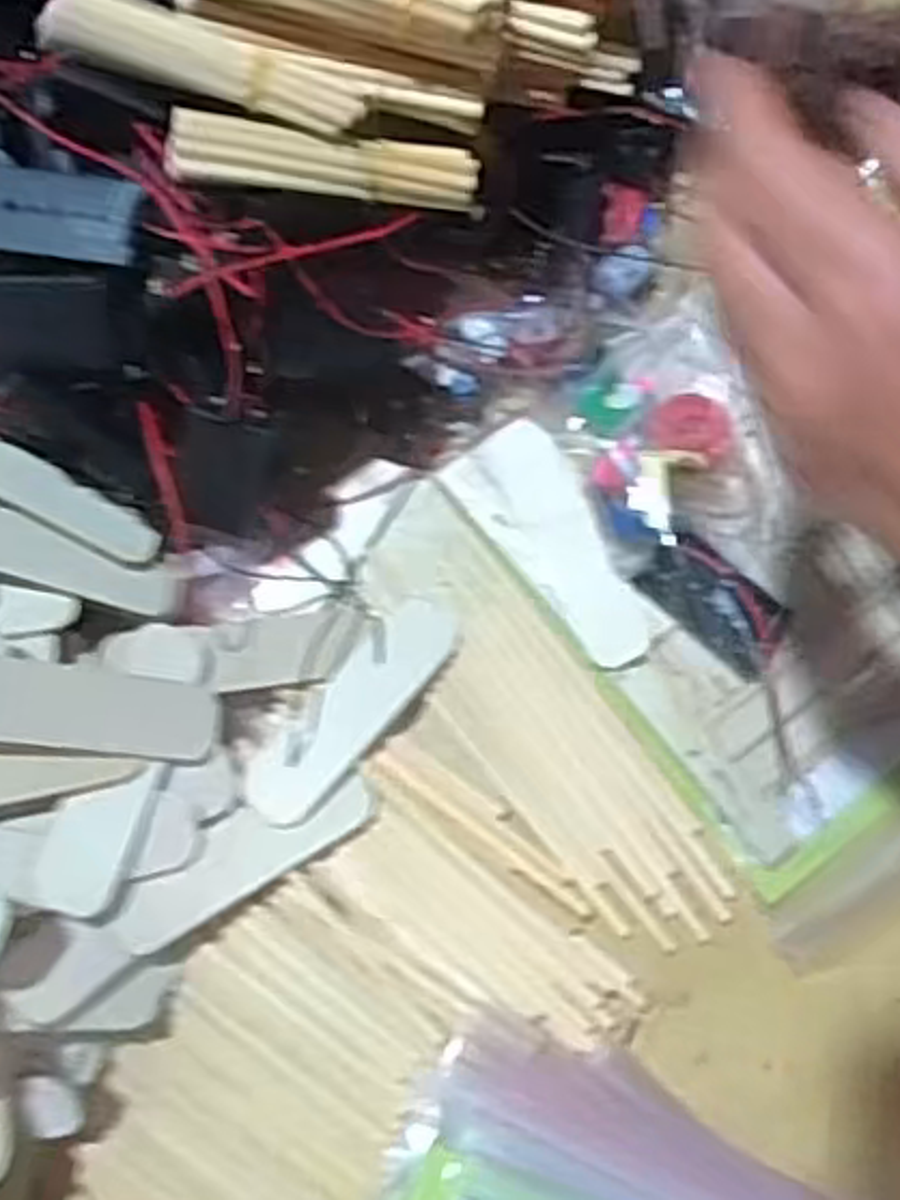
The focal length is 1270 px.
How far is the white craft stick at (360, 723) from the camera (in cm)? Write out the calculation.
Edges: (440, 608), (255, 812)
Real size ≈ 10.6 cm
Size in the image = √((440 − 255)² + (812 − 608)²) = 275 px
Depth = focal length × real size ÷ size in the image = 1270 × 10.6 ÷ 275 = 49.0 cm
